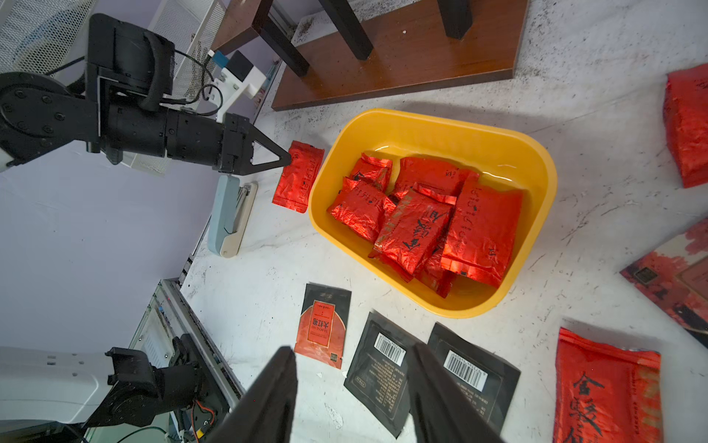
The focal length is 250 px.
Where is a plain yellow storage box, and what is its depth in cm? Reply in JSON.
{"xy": [512, 162], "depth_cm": 24.0}
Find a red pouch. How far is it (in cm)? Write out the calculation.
Pixel: (298, 176)
Edge pixels: (288, 208), (309, 145)
Apparent size = sqrt((309 - 288)^2 + (208 - 145)^2) = 66 px
Real size ≈ 9.9 cm
Depth = focal length * real size / apparent size = 250 * 9.9 / 66 = 37.5 cm
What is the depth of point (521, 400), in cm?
21.5
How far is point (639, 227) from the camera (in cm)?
20.5
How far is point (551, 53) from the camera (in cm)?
27.9
